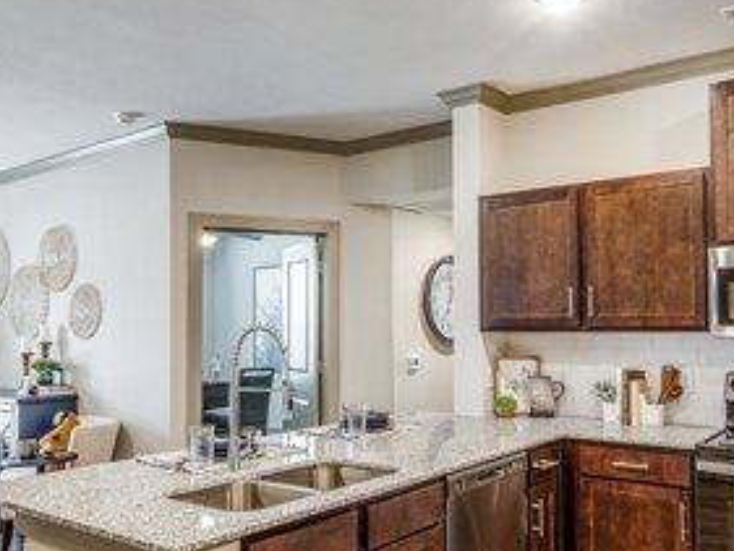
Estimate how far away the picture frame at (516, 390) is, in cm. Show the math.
Endpoints: (517, 355), (516, 415)
Actual size ≈ 35.0 cm
Apparent size = √((517 − 516)² + (415 − 355)²) = 60 px
Focal length ≈ 740 px
Distance from the camera = focal length × actual size / apparent size = 740 × 35.0 / 60 = 431.7 cm
